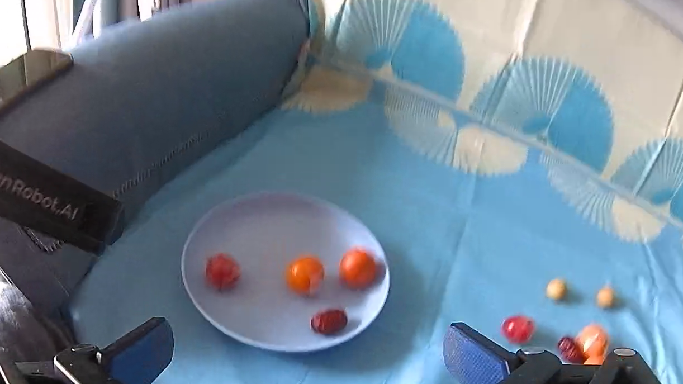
[request] If the dark date near (328,321) is towed to the left on screen, is it being pulled toward the red tomato near (222,271)?
[reply] yes
[request] Turning the image 90 degrees counterclockwise, in which half would the red tomato near (222,271) land, bottom or top?
[reply] bottom
[request] Suppose the image is cut down the middle and the two halves trade places. Would the part of the blue cloth near (453,242) then sit in the right-hand half?
[reply] no
